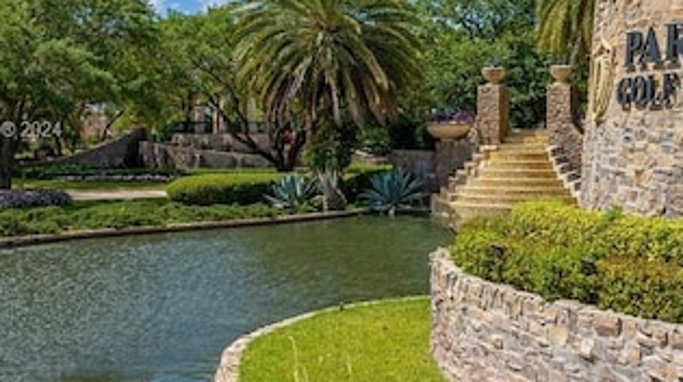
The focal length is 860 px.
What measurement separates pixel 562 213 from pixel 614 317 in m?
3.76

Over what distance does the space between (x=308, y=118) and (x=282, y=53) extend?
2.47 meters

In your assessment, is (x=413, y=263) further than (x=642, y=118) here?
Yes

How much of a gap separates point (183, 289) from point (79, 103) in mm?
16424

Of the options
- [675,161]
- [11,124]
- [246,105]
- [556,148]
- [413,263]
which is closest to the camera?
[675,161]

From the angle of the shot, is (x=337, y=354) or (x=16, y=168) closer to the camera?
(x=337, y=354)

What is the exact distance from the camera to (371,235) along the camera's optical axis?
22485mm

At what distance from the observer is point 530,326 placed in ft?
25.3

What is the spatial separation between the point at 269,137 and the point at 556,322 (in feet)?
107

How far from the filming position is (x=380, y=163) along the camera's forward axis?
38834 millimetres

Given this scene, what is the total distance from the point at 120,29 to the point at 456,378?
26101mm

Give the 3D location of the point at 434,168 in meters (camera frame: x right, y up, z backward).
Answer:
(3.28, 0.80, -30.14)

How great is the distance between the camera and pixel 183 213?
80.5ft

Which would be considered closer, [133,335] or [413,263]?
[133,335]

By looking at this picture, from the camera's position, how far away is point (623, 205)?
35.9ft

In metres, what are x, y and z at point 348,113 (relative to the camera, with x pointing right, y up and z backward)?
(0.25, 2.67, -30.03)

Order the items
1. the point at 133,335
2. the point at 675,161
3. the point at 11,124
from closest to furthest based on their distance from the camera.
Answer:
the point at 675,161 → the point at 133,335 → the point at 11,124

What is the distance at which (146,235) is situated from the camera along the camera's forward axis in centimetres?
2300

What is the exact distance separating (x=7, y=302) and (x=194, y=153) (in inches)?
1209

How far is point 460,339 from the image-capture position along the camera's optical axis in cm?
882

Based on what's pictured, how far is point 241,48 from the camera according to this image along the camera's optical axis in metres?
29.6

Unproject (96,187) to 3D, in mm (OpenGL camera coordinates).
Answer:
(-9534, 200, -36136)

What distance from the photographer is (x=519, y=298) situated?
7850 millimetres
